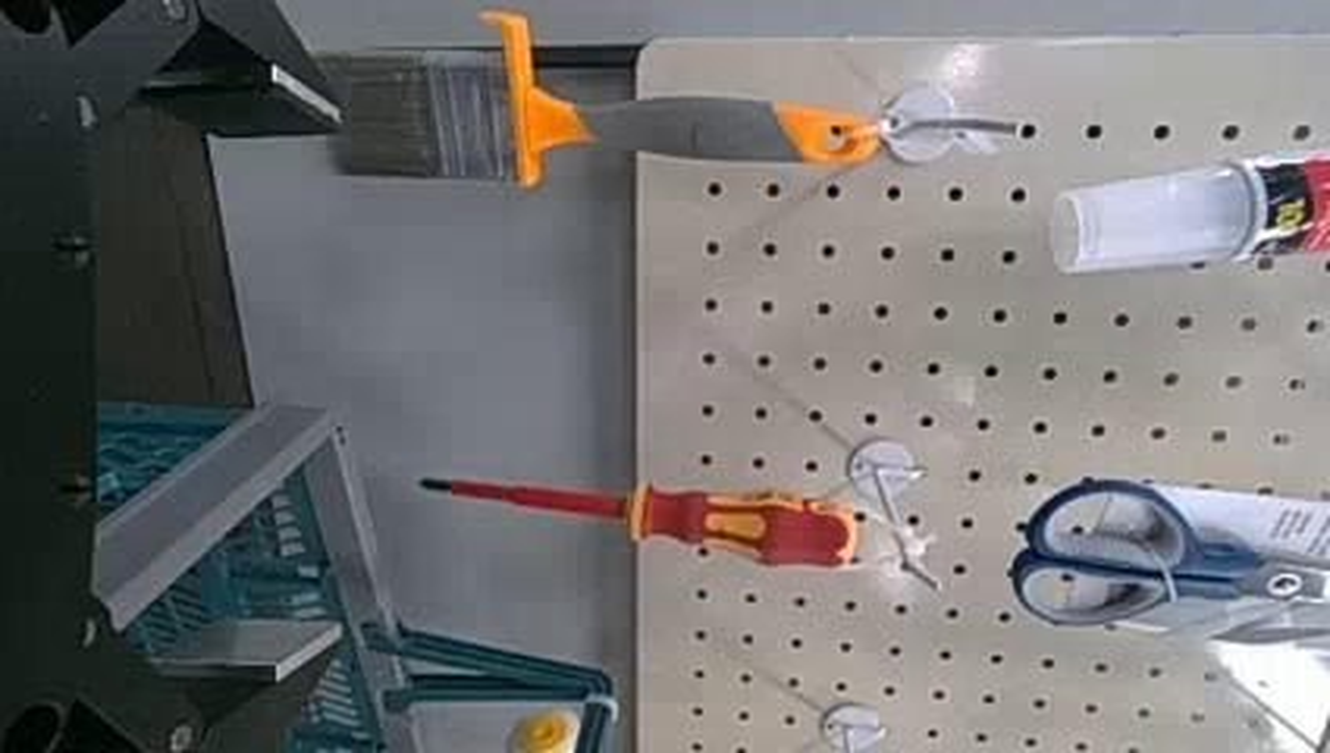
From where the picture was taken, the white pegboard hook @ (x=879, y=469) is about 365 mm away.
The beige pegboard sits 352 mm from the camera.
